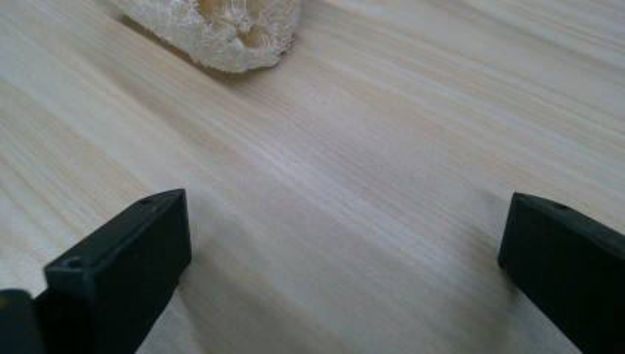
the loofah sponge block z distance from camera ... 0.103 metres
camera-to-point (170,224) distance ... 0.074 metres
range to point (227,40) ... 0.105 metres
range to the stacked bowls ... not in the image
